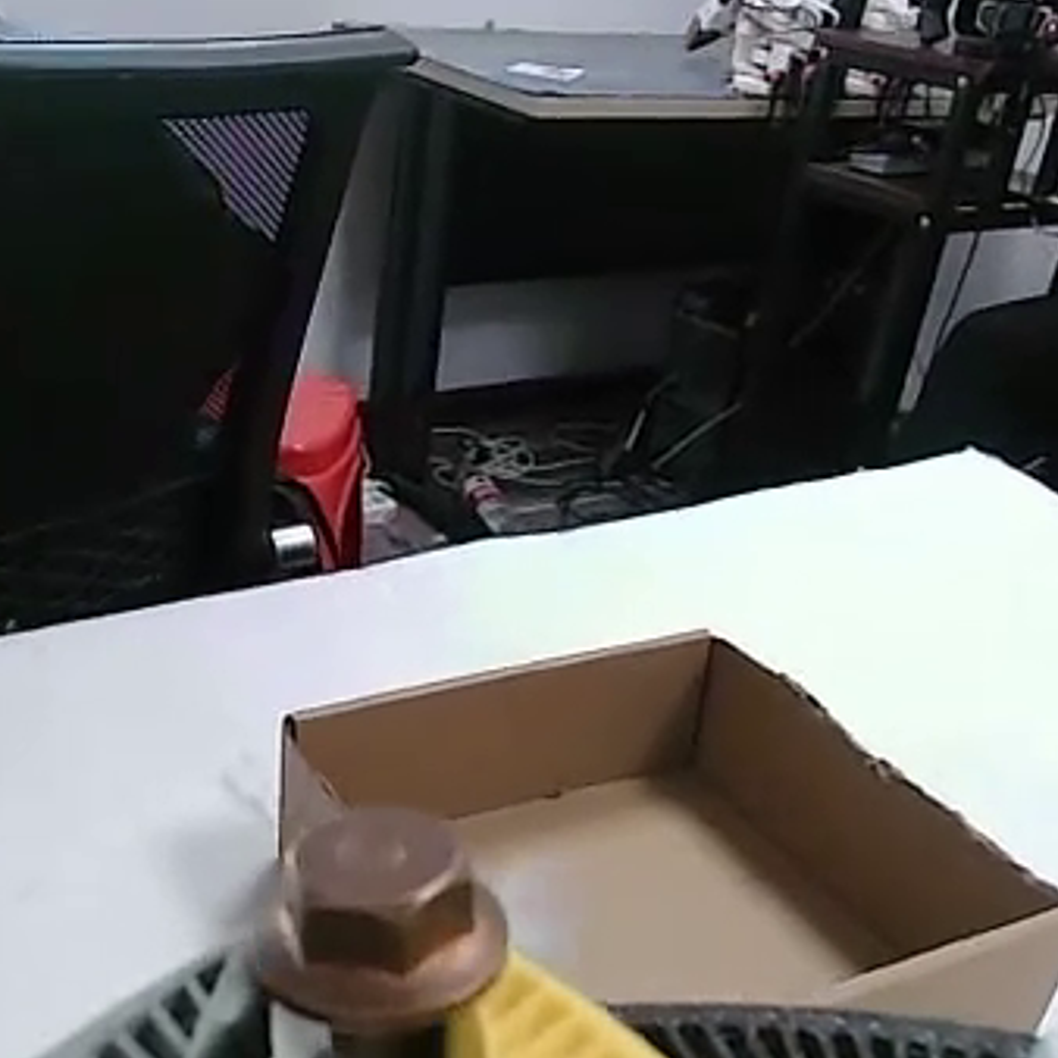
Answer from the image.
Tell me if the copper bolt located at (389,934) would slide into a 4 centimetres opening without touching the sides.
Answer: yes
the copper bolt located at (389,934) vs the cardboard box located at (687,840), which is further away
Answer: the cardboard box
